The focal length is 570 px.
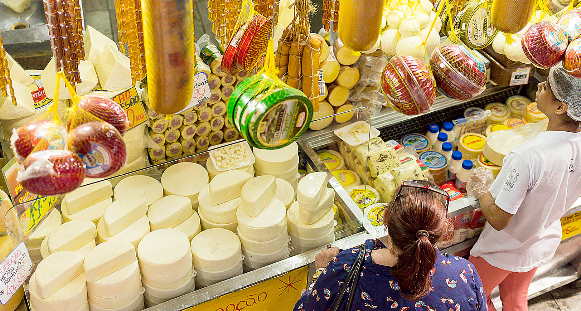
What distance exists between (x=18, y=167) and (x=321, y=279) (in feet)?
3.33

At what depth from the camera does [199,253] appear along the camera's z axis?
2181 millimetres

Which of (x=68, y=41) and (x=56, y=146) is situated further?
(x=68, y=41)

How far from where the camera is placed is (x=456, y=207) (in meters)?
2.65

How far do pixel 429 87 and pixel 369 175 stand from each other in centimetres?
103

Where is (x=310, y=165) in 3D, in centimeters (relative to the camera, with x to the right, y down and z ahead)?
(9, 4, 255)

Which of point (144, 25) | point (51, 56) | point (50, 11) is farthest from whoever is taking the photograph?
point (51, 56)

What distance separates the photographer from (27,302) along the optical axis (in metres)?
2.06

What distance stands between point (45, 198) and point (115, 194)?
0.27 meters

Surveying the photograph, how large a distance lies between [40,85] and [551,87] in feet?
6.77

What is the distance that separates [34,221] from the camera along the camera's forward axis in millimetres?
2097

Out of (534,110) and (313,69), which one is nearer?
(313,69)

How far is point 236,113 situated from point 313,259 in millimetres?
1079

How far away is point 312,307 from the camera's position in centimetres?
190

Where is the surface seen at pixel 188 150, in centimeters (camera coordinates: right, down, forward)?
(-45, -2, 253)

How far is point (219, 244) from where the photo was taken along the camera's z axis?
2.23 m

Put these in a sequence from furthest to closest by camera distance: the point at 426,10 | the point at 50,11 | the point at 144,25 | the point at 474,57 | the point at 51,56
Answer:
1. the point at 51,56
2. the point at 426,10
3. the point at 474,57
4. the point at 50,11
5. the point at 144,25

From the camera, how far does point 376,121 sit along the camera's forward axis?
291 centimetres

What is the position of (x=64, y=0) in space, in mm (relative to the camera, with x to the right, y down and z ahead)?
(-543, -372, 1371)

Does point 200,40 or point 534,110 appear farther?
point 534,110

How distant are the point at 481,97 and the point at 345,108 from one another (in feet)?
3.30

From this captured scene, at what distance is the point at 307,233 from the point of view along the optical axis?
2320mm

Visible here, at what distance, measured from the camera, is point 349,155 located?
2677mm
